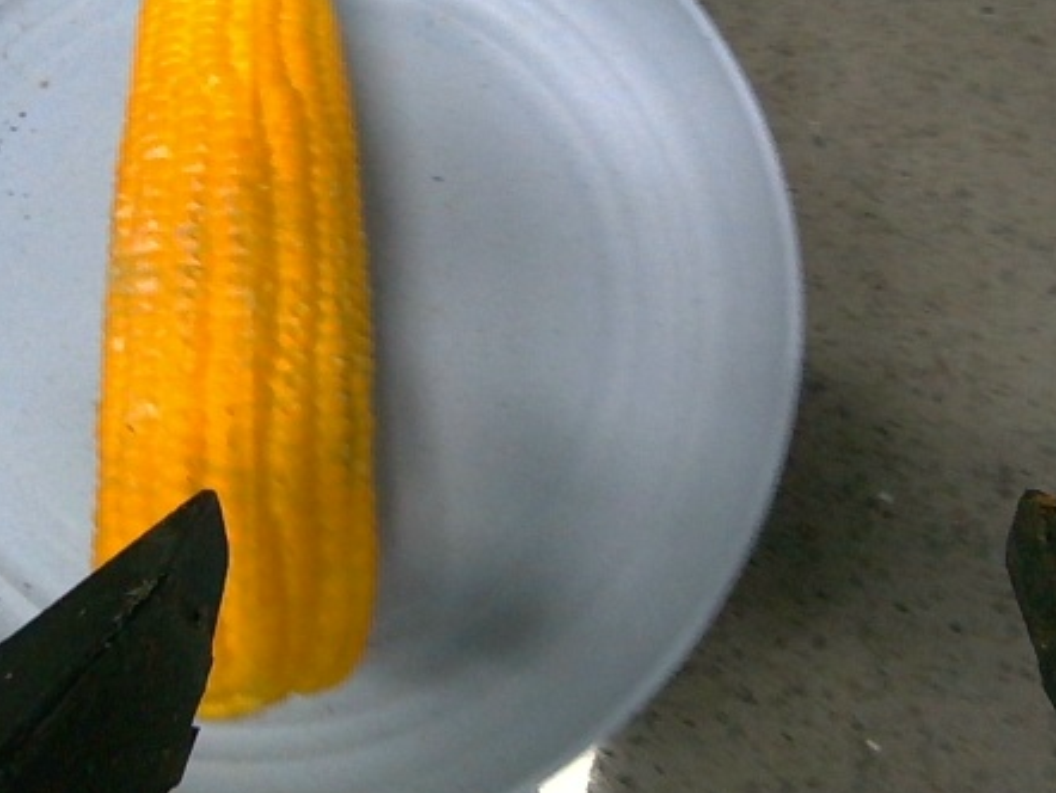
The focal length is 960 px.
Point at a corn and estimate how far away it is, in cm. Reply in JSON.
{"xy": [237, 349], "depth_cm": 16.0}
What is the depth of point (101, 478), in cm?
16.0
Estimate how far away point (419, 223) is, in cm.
21.5
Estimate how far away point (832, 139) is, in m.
0.23
